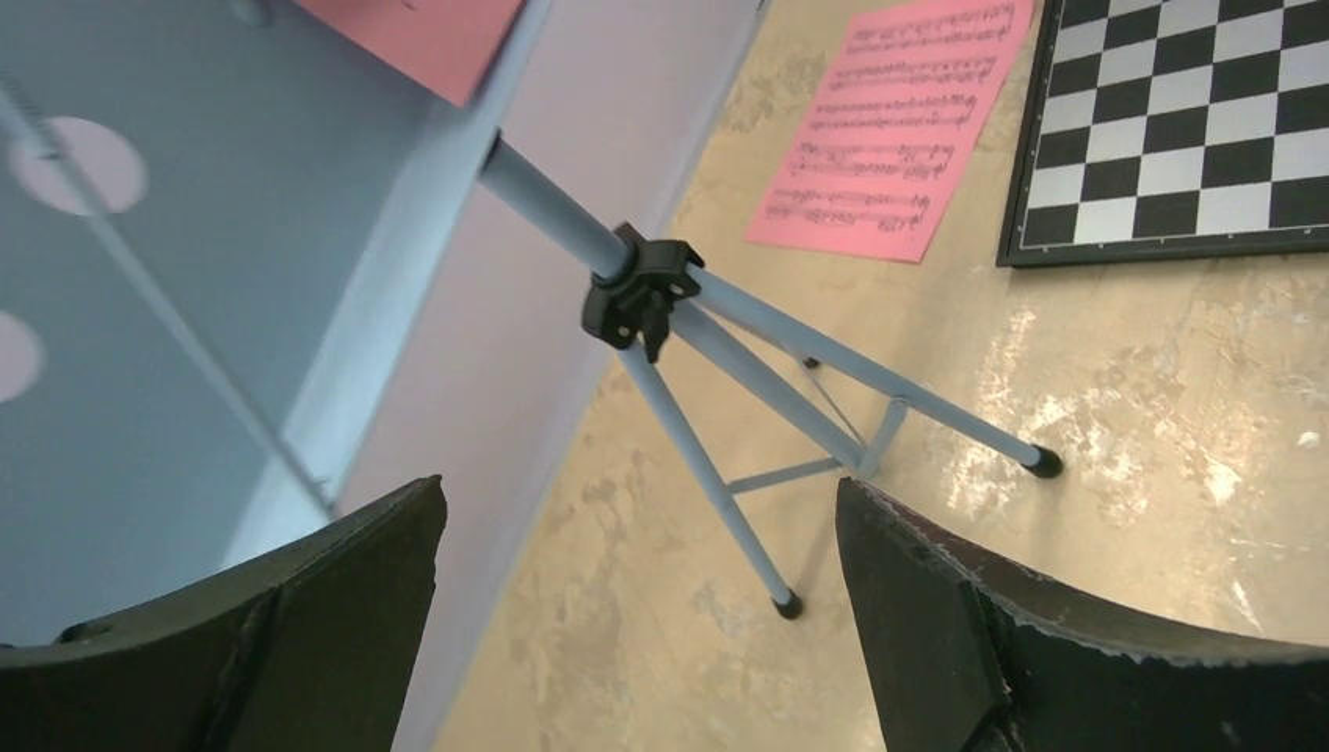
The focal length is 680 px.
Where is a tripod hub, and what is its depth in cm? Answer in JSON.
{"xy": [644, 293], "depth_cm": 30.3}
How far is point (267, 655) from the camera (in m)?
0.082
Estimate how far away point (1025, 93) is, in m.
0.585
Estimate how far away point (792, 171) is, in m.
0.722
